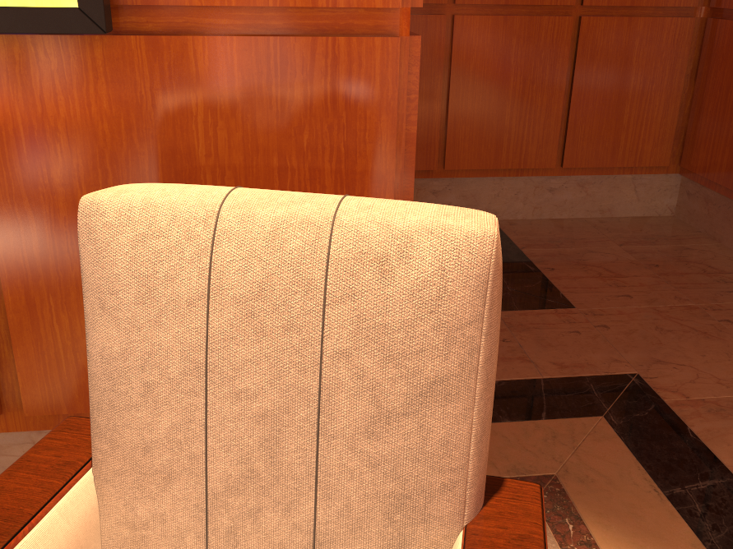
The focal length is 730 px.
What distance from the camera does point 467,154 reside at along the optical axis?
3692mm

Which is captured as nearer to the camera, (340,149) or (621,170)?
(340,149)

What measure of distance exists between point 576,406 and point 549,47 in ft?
6.57

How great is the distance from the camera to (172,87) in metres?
1.28

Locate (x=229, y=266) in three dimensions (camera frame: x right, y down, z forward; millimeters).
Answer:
(-167, -10, 882)

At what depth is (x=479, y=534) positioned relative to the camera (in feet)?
3.03

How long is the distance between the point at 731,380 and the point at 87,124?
2133mm

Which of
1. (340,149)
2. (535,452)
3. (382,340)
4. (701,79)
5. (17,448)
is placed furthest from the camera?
(701,79)

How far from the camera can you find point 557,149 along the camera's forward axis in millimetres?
3752

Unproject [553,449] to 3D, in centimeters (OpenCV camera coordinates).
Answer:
(52, 49, 205)

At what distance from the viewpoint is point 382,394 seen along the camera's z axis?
877 millimetres

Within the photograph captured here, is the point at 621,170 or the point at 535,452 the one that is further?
the point at 621,170

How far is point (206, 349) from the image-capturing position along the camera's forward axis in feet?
2.96

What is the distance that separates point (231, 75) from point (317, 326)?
0.61 metres

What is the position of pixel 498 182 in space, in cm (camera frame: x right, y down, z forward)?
(70, -48, 383)

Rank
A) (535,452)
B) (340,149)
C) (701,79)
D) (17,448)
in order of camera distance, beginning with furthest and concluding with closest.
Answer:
(701,79), (535,452), (17,448), (340,149)

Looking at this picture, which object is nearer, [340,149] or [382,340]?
[382,340]

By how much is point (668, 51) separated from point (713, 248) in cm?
101

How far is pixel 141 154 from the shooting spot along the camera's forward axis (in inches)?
51.8

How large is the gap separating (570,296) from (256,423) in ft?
7.61

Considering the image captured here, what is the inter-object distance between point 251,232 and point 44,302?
0.71m

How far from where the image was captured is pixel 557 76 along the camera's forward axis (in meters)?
3.60

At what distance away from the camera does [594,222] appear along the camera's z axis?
391cm
